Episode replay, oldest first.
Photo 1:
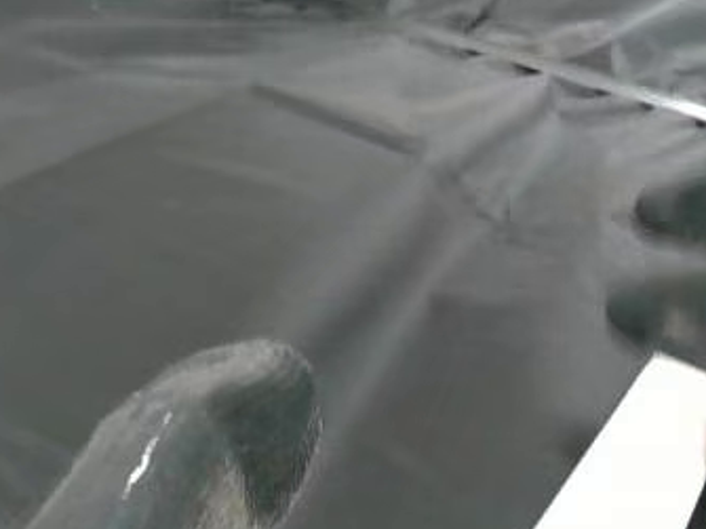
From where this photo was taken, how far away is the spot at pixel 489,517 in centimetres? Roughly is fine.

19 centimeters

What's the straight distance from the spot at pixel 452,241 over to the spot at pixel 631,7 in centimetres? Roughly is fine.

25 centimeters

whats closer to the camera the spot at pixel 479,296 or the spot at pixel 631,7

The spot at pixel 479,296

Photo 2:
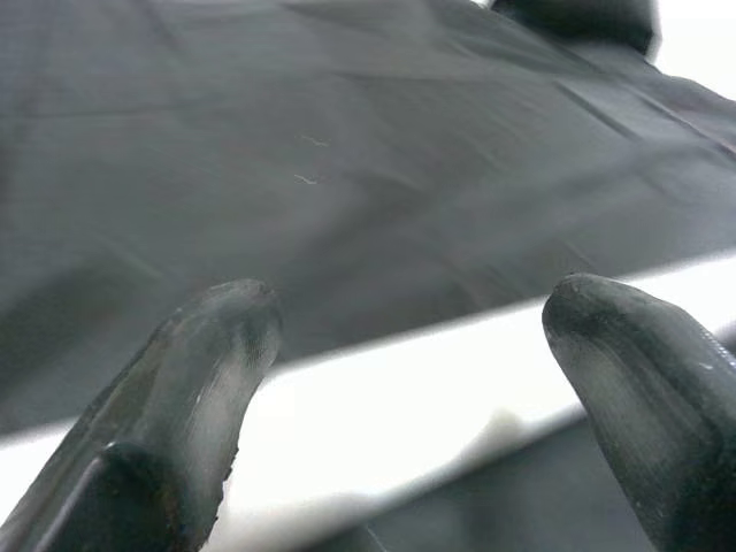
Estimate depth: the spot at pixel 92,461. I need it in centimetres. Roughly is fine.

6 centimeters

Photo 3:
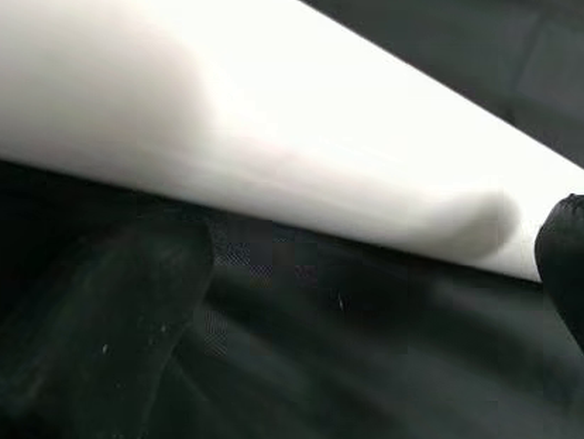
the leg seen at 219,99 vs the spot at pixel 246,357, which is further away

The spot at pixel 246,357

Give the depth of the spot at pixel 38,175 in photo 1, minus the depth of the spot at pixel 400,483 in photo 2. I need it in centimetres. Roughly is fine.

20 centimeters

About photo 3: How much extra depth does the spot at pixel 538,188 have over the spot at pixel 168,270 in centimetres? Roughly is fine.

3 centimeters

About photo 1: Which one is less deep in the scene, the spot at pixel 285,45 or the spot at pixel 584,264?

The spot at pixel 584,264

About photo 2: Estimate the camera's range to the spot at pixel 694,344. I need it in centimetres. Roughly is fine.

7 centimeters

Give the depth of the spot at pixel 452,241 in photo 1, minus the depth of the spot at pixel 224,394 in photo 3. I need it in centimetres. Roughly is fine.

18 centimeters

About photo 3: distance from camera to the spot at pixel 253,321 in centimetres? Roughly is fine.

11 centimeters

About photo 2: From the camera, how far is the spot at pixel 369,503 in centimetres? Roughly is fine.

11 centimeters

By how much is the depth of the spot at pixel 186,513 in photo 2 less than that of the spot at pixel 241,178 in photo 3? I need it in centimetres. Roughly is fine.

2 centimeters

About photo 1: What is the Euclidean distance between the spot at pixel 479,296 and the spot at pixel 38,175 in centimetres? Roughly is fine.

16 centimeters

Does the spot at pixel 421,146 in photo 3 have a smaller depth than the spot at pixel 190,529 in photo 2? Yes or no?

No

